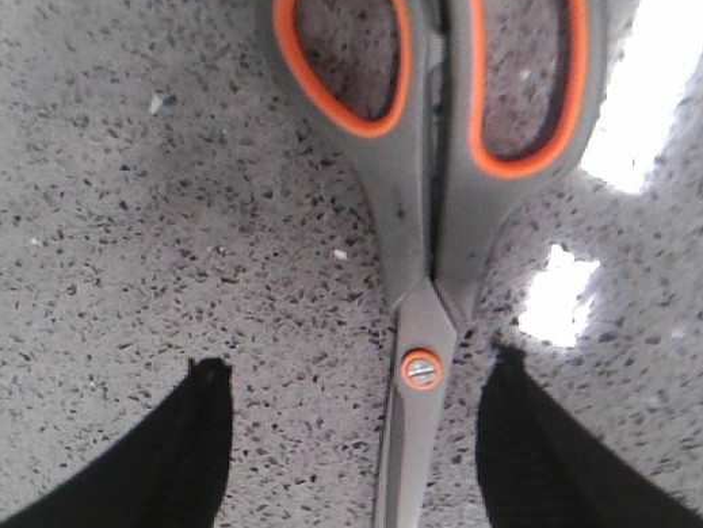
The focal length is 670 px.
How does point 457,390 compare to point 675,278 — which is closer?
point 675,278

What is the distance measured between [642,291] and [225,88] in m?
0.117

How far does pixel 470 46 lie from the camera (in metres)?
0.155

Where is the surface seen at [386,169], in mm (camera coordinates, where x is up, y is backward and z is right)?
(24, -169, 9)

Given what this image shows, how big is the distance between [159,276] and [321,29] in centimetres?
8.3

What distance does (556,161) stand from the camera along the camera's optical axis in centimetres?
16.1

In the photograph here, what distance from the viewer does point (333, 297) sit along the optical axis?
0.183 m

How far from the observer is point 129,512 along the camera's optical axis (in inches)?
2.82

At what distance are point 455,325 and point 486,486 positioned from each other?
0.228 feet

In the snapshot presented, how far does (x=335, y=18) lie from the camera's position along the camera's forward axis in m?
0.160

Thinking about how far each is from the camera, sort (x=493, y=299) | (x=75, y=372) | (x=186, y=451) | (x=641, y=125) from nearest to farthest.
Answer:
(x=186, y=451)
(x=641, y=125)
(x=493, y=299)
(x=75, y=372)

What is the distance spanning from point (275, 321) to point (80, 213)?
0.063m

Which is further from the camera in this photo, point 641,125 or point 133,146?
point 133,146

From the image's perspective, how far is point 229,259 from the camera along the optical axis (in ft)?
0.609

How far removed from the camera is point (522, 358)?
7.05 inches

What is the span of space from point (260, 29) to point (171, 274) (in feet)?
0.238

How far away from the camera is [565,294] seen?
17.1 centimetres

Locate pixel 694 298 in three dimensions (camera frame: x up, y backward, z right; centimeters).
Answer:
(-0.8, -16.6, 8.4)

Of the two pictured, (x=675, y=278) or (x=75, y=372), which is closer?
(x=675, y=278)

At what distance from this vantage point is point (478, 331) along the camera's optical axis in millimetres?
179

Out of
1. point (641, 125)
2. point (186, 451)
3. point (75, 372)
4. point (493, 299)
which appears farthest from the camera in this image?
point (75, 372)

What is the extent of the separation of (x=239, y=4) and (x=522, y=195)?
0.279 ft

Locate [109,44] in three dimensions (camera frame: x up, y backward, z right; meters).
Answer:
(0.057, -0.172, -0.063)
